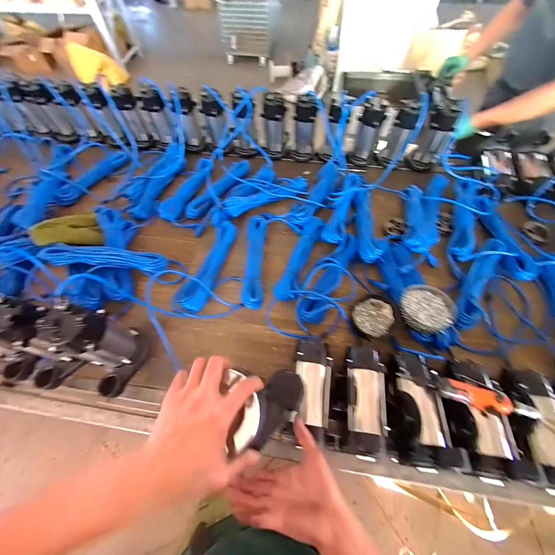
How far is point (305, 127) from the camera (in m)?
1.011
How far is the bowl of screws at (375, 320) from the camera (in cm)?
71.4
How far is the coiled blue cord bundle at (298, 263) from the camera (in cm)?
83.3
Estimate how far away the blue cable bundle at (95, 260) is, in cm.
78.8
